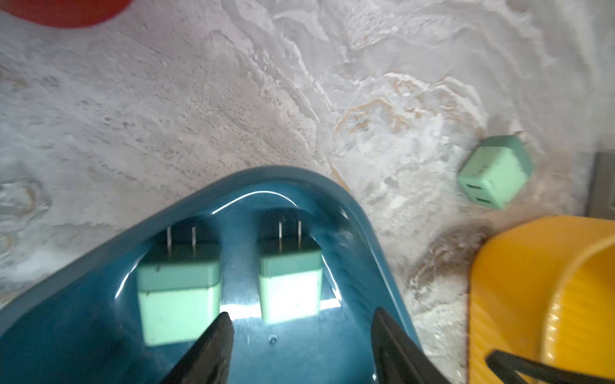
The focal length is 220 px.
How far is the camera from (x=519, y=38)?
0.18 meters

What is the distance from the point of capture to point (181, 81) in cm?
12.5

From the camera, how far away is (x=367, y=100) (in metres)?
0.16

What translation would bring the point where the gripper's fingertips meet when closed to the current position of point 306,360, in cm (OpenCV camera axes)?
(0.3, 7.9, 8.5)

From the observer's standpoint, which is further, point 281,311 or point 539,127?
point 539,127

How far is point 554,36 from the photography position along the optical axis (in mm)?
195

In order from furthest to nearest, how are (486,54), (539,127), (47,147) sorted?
(539,127) > (486,54) > (47,147)

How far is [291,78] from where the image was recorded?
0.462 feet

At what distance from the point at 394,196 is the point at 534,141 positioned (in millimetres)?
164

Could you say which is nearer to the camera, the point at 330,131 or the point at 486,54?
the point at 330,131

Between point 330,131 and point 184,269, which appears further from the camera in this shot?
point 330,131

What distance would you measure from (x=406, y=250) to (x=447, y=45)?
0.16 m

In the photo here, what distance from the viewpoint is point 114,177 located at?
0.12 meters

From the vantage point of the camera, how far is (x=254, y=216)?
0.15m

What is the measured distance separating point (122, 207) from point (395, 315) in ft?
0.58

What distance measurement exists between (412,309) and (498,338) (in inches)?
2.69

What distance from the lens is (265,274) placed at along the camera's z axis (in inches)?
5.16

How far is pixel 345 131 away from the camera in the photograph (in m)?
0.16

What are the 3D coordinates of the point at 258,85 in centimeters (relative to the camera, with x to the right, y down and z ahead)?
(-2.8, -6.5, 13.6)

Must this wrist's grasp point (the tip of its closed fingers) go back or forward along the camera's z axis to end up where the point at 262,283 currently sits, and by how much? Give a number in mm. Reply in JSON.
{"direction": "forward", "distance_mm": 37}

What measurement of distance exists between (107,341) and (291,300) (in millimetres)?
113

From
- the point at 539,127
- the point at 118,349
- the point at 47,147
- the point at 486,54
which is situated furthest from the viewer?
the point at 539,127

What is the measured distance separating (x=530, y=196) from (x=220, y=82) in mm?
309

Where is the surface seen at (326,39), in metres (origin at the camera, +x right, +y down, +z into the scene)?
(0.016, -0.097, 0.143)

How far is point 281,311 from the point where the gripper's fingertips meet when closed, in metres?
0.05

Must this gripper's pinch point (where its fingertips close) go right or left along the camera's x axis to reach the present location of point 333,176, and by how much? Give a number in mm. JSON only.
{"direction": "right", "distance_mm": 23}

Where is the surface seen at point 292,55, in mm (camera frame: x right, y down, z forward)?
(-6, -84, 139)
